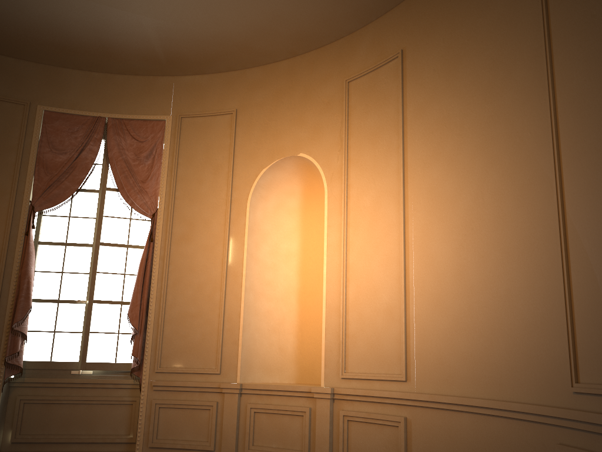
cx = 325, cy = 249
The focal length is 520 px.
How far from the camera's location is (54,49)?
5503 millimetres

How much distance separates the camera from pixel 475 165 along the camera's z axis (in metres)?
3.63

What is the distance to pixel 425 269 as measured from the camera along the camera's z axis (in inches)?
156

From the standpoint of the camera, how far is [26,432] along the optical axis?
206 inches

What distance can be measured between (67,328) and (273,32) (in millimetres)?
3715

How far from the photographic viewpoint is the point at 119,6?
4.81m

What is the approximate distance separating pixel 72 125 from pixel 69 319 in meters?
2.11

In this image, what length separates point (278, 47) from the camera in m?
5.39

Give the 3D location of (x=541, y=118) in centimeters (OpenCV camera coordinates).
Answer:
(126, -77, 304)

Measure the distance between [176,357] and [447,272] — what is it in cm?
294

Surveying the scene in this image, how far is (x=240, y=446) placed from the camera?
16.0ft

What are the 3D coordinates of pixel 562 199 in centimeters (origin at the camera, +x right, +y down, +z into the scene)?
(127, -27, 279)

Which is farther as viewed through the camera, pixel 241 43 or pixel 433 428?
pixel 241 43

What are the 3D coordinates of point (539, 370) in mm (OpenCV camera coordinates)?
(1189, 665, 2884)

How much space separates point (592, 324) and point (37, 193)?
17.5ft

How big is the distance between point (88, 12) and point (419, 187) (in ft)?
11.6

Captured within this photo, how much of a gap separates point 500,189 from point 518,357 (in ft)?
3.50

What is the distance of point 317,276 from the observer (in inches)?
212

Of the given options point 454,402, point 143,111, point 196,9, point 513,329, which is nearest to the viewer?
point 513,329

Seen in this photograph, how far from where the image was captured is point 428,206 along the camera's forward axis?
404cm

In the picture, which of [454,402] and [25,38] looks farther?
[25,38]

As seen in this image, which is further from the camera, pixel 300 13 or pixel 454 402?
pixel 300 13

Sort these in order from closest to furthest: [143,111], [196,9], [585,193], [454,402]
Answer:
[585,193] < [454,402] < [196,9] < [143,111]
